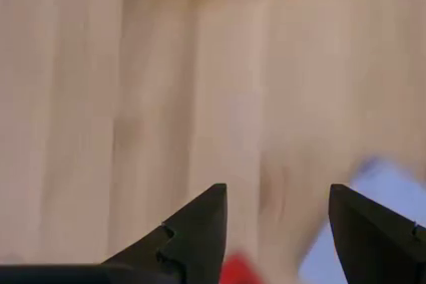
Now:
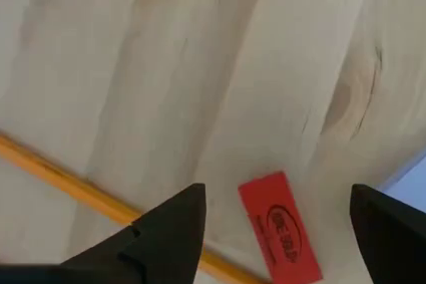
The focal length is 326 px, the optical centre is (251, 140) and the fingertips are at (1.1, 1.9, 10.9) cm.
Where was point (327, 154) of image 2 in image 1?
[266, 231]
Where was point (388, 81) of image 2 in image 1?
[294, 170]
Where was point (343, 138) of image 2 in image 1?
[274, 218]
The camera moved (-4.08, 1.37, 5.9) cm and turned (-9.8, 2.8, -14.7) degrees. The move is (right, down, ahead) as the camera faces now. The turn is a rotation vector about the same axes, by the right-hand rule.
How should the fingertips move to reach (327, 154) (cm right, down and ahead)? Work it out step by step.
Match in image 1: (266, 231)
Lens distortion: small
With the camera's turn undone = (266, 231) rotated by (9.8, -2.8, 14.7) degrees = (234, 172)
Disparity in x = 234 − 327 = -93 px
Pixels from centre = 234 − 251 = -17 px
Depth = (focal length × move right − pixels from centre × move ahead) ÷ disparity = (326 × (-4.08) − (-17) × 5.9) ÷ (-93) = (-1330.08 − (-100.3)) ÷ (-93) = -1229.78 ÷ (-93) = 13.2 cm
Right of the camera = (x − centre x) × depth ÷ focal length = (327 − 251) × 13.2 ÷ 326 = 3.1 cm
Down from the camera = (y − centre y) × depth ÷ focal length = (154 − 140) × 13.2 ÷ 326 = 0.6 cm
Offset = (right, down, depth) − fingertips = (3.1, 0.6, 13.2) − (1.1, 1.9, 10.9) = (2.0, -1.3, 2.3) cm
Between the fingers? no
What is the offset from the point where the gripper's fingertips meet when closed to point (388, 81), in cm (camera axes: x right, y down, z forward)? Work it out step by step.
Match in image 1: (294, 170)
Lens distortion: small
With the camera's turn undone = (294, 170) rotated by (9.8, -2.8, 14.7) degrees = (276, 123)
Disparity in x = 276 − 388 = -112 px
Pixels from centre = 276 − 251 = 25 px
Depth = (focal length × move right − pixels from centre × move ahead) ÷ disparity = (326 × (-4.08) − 25 × 5.9) ÷ (-112) = (-1330.08 − 147.5) ÷ (-112) = -1477.58 ÷ (-112) = 13.2 cm
Right of the camera = (x − centre x) × depth ÷ focal length = (388 − 251) × 13.2 ÷ 326 = 5.5 cm
Down from the camera = (y − centre y) × depth ÷ focal length = (81 − 140) × 13.2 ÷ 326 = -2.4 cm
Offset = (right, down, depth) − fingertips = (5.5, -2.4, 13.2) − (1.1, 1.9, 10.9) = (4.4, -4.3, 2.3) cm
Between the fingers? no
